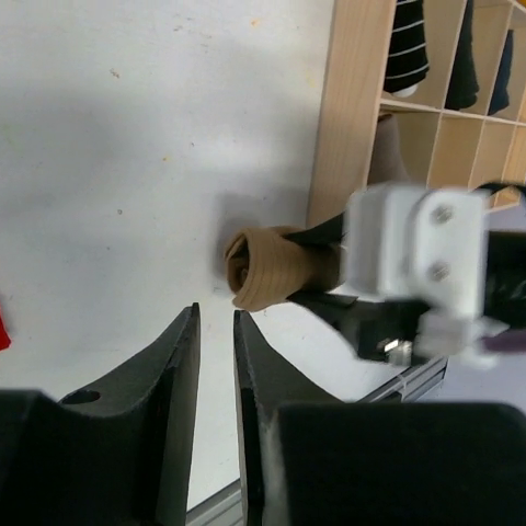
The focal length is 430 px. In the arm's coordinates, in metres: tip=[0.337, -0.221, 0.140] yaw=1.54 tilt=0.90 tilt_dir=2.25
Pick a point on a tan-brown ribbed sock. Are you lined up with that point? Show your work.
Tan-brown ribbed sock: pixel (269, 267)
Where the gripper would land if lowered straight down: (66, 239)
Error right in the image ≈ 0.102 m
Error up in the image ≈ -0.025 m
Image right, in the arm's axes = (cos(yaw), sin(yaw)) = (cos(1.54), sin(1.54)) = (0.031, 1.000)
Image up, in the arm's axes = (-sin(yaw), cos(yaw)) = (-1.000, 0.031)
Move = error right × image right + error up × image up = 0.102 × (0.031, 1.000) + (-0.025) × (-1.000, 0.031) = (0.028, 0.101) m
Goal = tip + move = (0.337, -0.221) + (0.028, 0.101) = (0.365, -0.120) m
Length of the move = √(0.028² + 0.101²) = 0.105 m
Lined up (within 0.02 m)? 0.105 ≥ 0.02, so no
